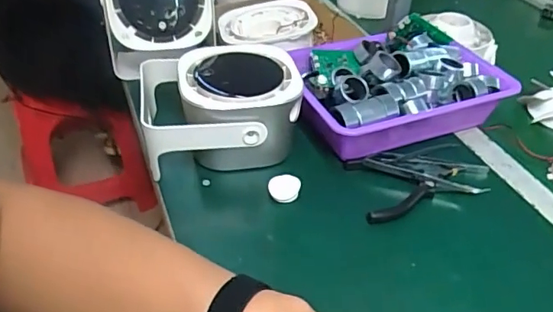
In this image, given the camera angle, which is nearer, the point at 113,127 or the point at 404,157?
the point at 404,157

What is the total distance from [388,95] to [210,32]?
10.95 inches

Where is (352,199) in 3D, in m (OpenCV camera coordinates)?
(0.088, 0.051, 0.594)

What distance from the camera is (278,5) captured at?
804mm

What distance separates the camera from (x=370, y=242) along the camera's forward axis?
0.557 metres

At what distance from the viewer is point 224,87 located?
0.588 metres

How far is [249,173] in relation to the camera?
62.0 centimetres

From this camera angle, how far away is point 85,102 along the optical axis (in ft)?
4.466

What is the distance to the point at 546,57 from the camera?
102.6 cm

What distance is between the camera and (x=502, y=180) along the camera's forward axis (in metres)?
0.636

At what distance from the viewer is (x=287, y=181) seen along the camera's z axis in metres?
0.590

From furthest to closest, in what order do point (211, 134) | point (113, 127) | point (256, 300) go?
point (113, 127), point (211, 134), point (256, 300)

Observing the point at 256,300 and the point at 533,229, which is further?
the point at 533,229

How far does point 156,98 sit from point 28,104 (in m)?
0.756

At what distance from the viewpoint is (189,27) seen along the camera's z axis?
733 mm

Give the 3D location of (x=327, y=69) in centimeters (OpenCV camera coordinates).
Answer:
(7.0, -11.8, 70.5)

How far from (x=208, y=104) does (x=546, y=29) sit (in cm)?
81.9

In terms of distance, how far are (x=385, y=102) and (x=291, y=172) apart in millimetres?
142

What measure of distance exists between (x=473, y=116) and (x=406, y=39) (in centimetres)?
15.3

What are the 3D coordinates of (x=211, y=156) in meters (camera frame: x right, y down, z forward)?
(-0.077, 0.000, 0.606)

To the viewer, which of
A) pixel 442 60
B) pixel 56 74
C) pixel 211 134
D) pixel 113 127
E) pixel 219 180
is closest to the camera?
pixel 211 134

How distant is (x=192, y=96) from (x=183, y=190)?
0.118 metres

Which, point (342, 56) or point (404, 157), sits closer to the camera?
point (404, 157)
